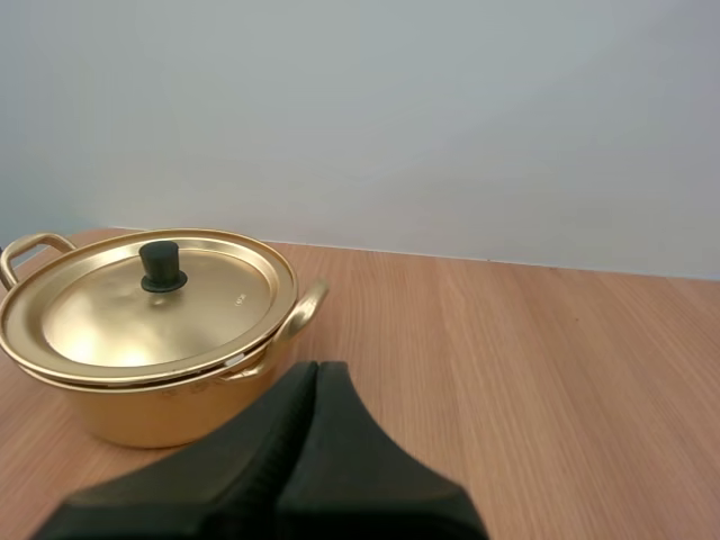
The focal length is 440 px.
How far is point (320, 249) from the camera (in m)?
0.502
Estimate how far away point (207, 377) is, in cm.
21.5
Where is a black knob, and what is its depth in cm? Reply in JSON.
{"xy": [162, 268], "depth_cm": 26.1}
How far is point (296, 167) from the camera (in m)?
0.462
